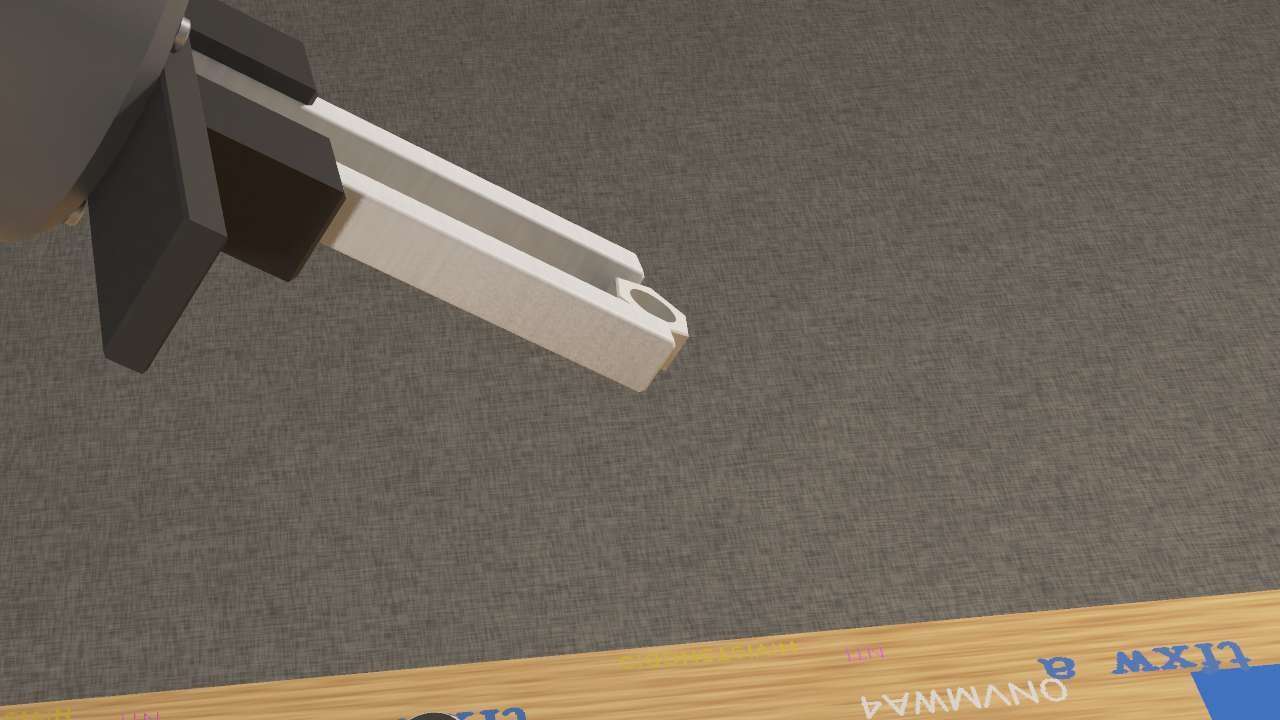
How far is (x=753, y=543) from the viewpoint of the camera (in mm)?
2041

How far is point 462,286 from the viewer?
0.418 meters

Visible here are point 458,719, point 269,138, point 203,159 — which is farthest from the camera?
point 458,719

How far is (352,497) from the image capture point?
2093 millimetres

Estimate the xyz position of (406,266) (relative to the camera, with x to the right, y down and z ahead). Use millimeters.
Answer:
(-33, -13, 415)

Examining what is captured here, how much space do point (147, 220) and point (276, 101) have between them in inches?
2.53

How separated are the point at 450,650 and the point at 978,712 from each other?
1089mm

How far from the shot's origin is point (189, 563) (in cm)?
202.9

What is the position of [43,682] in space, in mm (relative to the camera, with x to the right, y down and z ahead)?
(-393, 212, 1921)

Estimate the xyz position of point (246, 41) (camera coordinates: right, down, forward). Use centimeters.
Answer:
(-5.7, -4.6, 42.4)

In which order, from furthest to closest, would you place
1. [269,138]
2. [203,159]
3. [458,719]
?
[458,719], [269,138], [203,159]

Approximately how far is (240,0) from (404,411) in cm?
73.5

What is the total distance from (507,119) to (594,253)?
7.015 feet

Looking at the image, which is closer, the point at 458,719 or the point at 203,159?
the point at 203,159

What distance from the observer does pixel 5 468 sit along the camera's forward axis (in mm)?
2128

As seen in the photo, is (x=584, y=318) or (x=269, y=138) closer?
(x=269, y=138)

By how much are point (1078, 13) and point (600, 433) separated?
2.691ft

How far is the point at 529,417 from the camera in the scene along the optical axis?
7.141 feet

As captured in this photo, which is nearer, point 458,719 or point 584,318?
point 584,318

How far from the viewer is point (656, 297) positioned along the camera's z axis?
0.448 meters

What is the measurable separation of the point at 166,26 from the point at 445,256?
0.056 metres

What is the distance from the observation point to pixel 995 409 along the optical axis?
2.179m

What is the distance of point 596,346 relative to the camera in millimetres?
428
